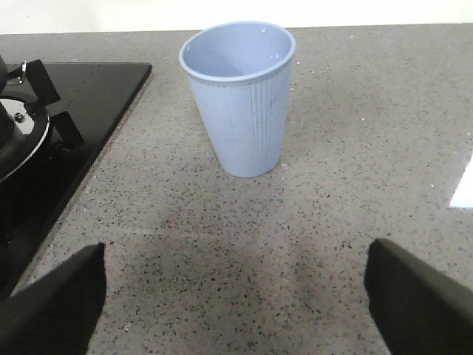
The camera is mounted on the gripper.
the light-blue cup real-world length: 11.8 centimetres.
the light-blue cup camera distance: 30.5 centimetres.
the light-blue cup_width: 7.1 centimetres.
